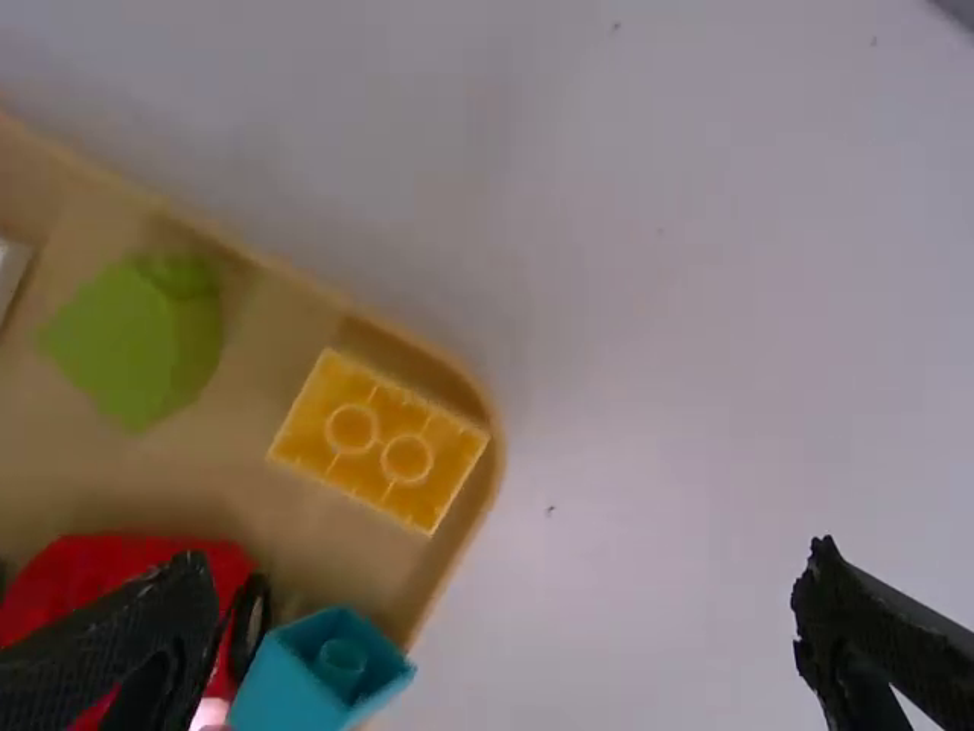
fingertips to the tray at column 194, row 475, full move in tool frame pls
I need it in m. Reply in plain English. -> The hand-frame displacement from the fingertips to the tray at column 194, row 475 is 0.091 m to the left, 0.031 m down and 0.073 m forward.
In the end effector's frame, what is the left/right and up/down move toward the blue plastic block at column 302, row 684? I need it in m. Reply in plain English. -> The in-plane displacement from the gripper axis to the blue plastic block at column 302, row 684 amounts to 0.051 m to the left and 0.066 m down.
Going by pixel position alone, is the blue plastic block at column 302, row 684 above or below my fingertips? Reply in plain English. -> In the frame, the blue plastic block at column 302, row 684 is below the fingertips.
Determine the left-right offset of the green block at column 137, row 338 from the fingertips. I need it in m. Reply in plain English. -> The sideways correction needed to align the end effector with the green block at column 137, row 338 is 0.084 m to the left.
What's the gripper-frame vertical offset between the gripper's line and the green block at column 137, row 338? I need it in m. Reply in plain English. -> In the eye-in-hand camera, the up/down gap between the gripper's aim and the green block at column 137, row 338 is 0.019 m up.
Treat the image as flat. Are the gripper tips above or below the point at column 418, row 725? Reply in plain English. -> The gripper tips appear above the point at column 418, row 725 in the image.
